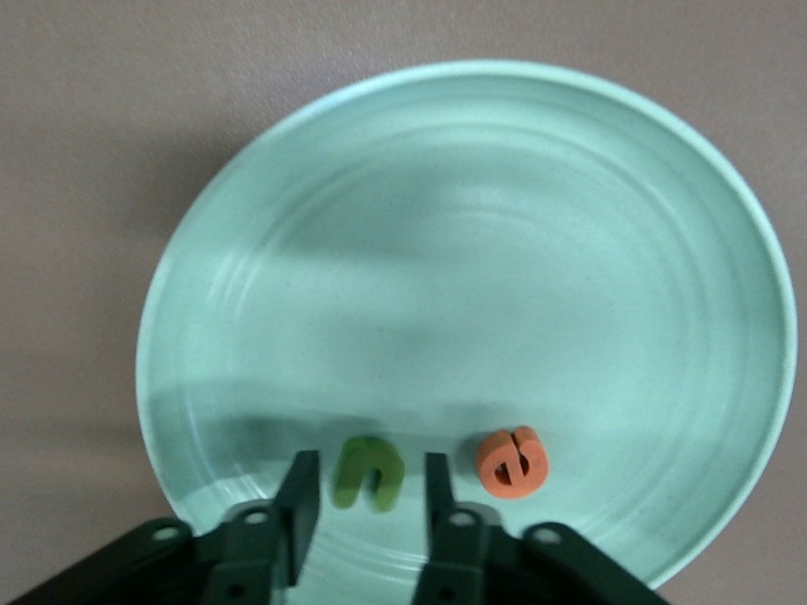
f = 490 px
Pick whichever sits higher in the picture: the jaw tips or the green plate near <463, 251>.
the green plate near <463, 251>

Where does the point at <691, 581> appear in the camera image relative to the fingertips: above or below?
below

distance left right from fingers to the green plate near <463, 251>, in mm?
29 to the right

